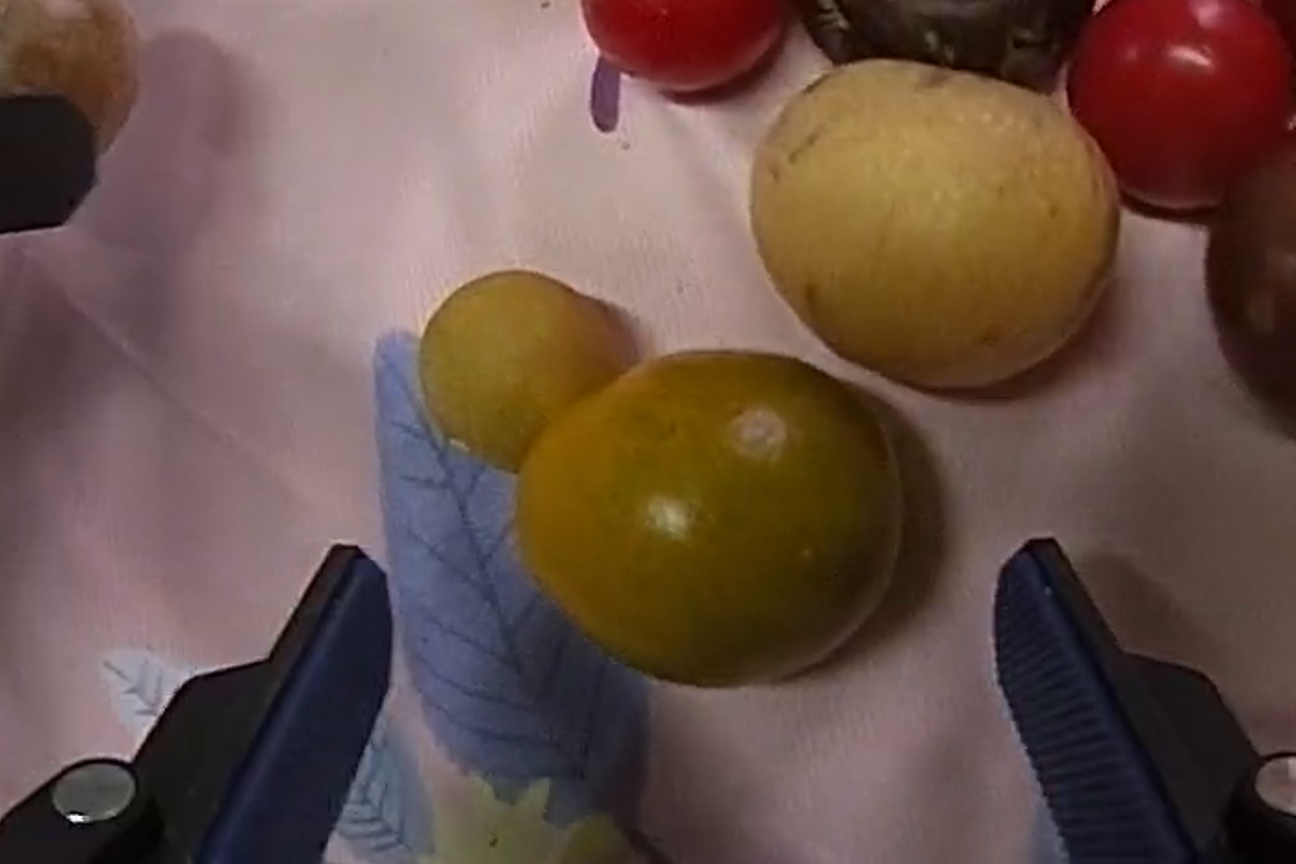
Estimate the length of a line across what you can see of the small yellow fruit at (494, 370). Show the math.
True size: about 2.5 cm
Edges: (435, 424), (582, 293)
Size in pixels = sqrt((582 - 435)^2 + (424 - 293)^2) = 197 px
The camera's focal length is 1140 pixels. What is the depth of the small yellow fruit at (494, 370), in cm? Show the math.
Distance = focal length * true size / size in pixels = 1140 * 2.5 / 197 = 14.5 cm
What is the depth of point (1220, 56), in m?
0.121
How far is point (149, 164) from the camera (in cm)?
18.7
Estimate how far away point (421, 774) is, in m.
0.140
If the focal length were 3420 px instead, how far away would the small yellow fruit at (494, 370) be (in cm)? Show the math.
Distance = focal length * true size / size in pixels = 3420 * 2.5 / 197 = 43.4 cm
